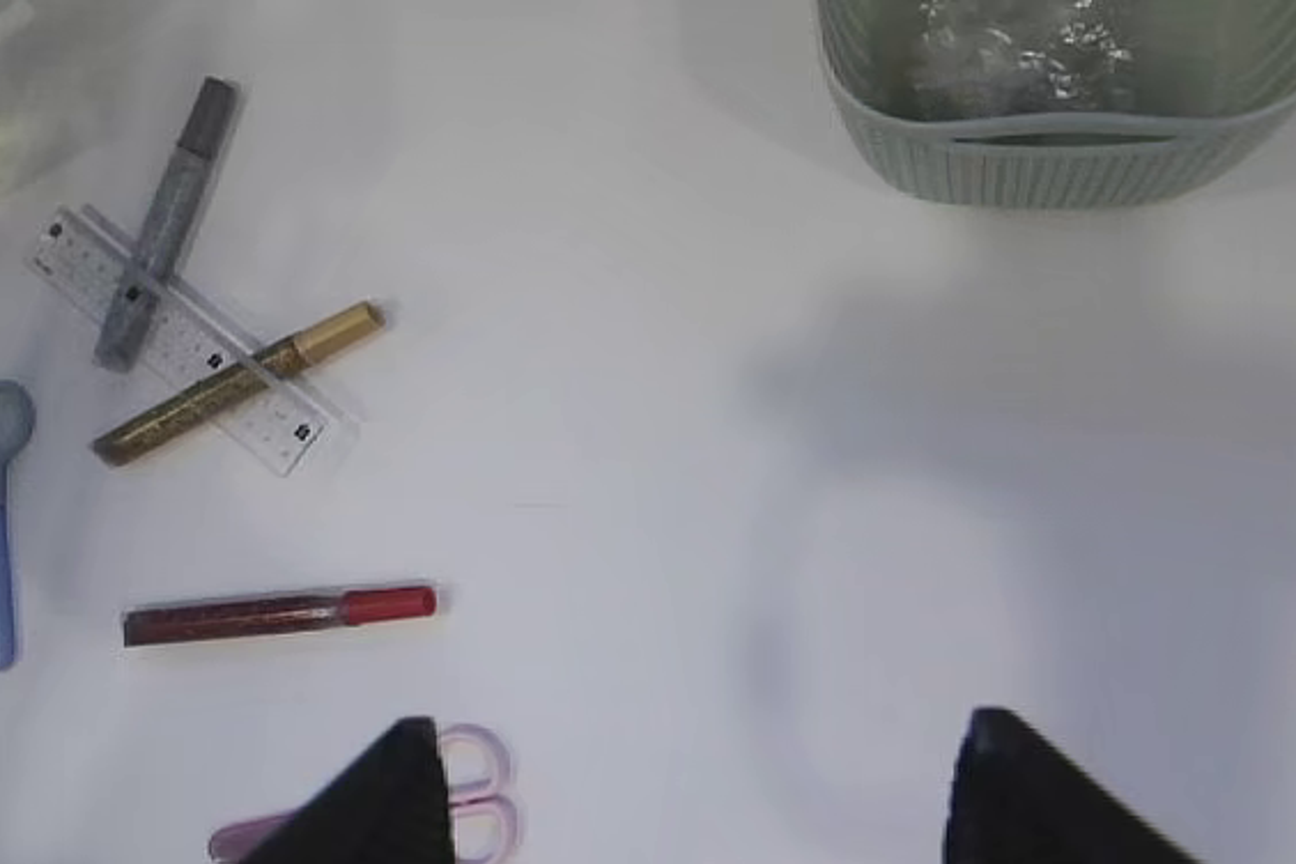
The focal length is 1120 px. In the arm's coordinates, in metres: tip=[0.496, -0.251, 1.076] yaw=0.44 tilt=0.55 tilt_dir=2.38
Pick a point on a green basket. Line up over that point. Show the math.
Green basket: pixel (1228, 67)
Spot straight below the gripper: (849, 641)
Gap right in the image ≈ 0.130 m
Gap up in the image ≈ 0.194 m
Image right, in the arm's axes = (cos(yaw), sin(yaw)) = (cos(0.44), sin(0.44)) = (0.905, 0.426)
Image up, in the arm's axes = (-sin(yaw), cos(yaw)) = (-0.426, 0.905)
Move = gap right * image right + gap up * image up = 0.130 * (0.905, 0.426) + 0.194 * (-0.426, 0.905) = (0.035, 0.231) m
Target = tip + move = (0.496, -0.251) + (0.035, 0.231) = (0.531, -0.020) m
Length of the move = sqrt(0.035^2 + 0.231^2) = 0.234 m
Lined up already (within 0.02 m)? 0.234 >= 0.02, so no
